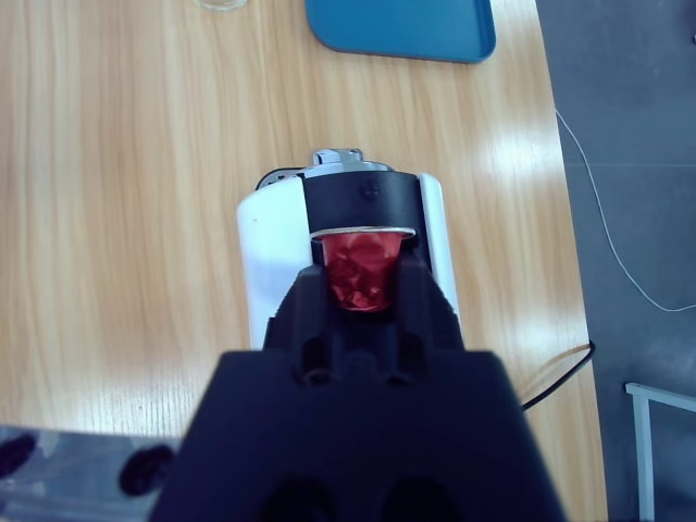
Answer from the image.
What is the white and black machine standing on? It is standing on a table with a light wood-grain top.
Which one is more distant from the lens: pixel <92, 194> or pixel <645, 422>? pixel <645, 422>
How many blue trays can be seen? One
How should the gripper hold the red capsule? Grip it gently by its sides so the thin shell isn't crushed.
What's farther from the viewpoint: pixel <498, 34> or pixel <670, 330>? pixel <670, 330>
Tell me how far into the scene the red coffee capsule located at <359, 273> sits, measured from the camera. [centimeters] 12cm
